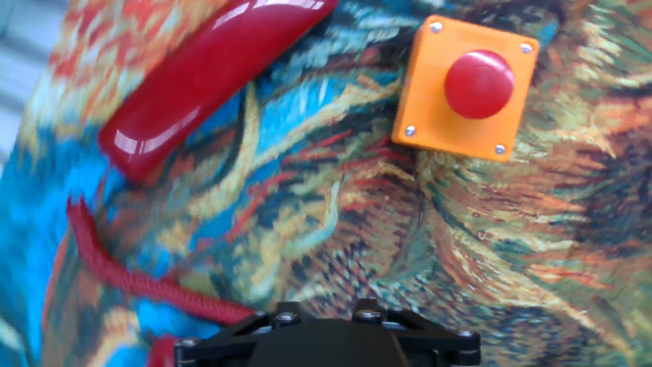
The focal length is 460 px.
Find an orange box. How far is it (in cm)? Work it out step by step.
Position in the image: (431, 127)
Opposite edges: (450, 152), (481, 26)
Size in the image = √((481 - 450)² + (152 - 26)²) = 130 px
Actual size ≈ 7.9 cm
Distance = focal length × actual size / size in the image = 460 × 7.9 / 130 = 28.0 cm
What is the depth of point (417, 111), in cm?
28.9
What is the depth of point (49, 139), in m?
0.350
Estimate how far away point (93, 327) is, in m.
0.362
